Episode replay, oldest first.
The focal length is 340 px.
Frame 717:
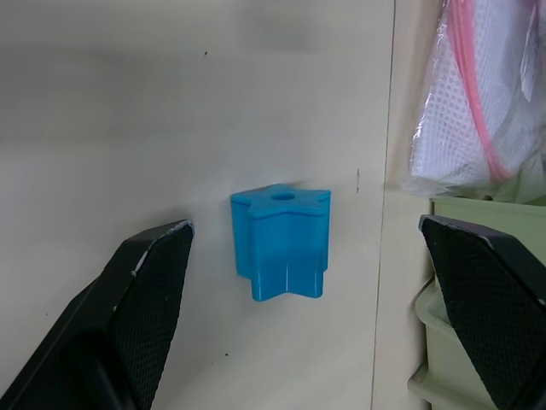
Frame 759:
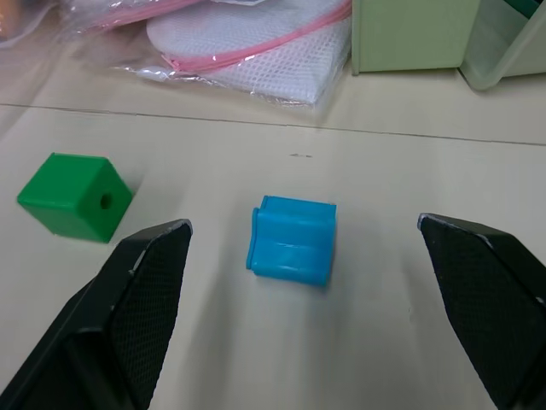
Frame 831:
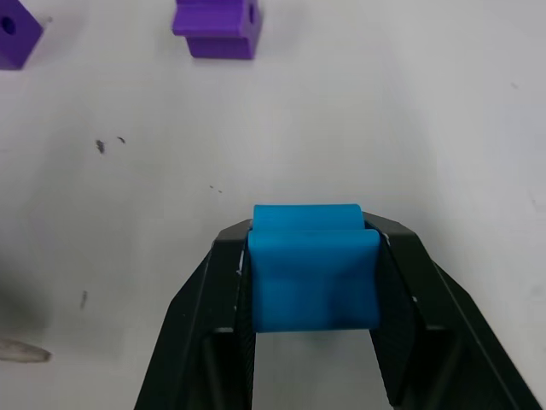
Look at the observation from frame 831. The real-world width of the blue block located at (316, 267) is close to 3 centimetres.
